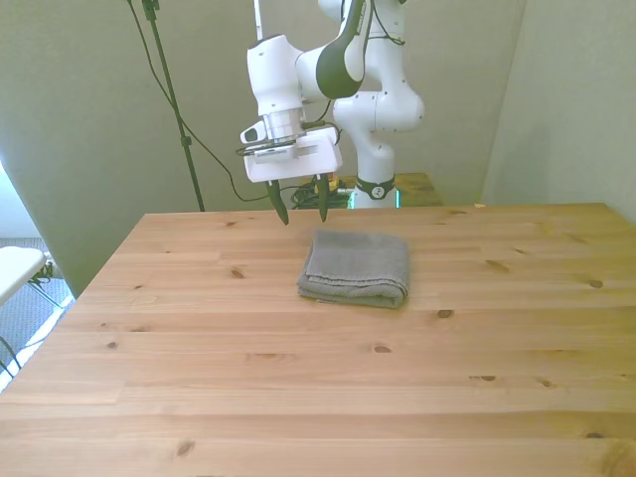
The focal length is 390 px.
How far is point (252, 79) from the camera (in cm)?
70.5
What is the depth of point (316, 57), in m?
0.708
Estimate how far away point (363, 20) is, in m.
0.743
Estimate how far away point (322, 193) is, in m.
0.773
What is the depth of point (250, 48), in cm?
69.2
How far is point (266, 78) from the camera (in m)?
0.691
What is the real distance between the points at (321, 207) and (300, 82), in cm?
23.8
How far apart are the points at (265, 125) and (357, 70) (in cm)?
19.2
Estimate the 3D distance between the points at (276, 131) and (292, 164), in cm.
7.1
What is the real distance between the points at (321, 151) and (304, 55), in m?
0.185
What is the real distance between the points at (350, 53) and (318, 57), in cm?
5.7
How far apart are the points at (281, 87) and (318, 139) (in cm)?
11.0
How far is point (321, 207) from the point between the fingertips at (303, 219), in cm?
5.8
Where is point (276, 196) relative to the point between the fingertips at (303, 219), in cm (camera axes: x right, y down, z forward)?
-5.5, -4.7, -0.8
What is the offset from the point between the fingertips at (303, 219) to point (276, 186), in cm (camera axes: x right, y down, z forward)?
-5.4, -6.6, -1.4
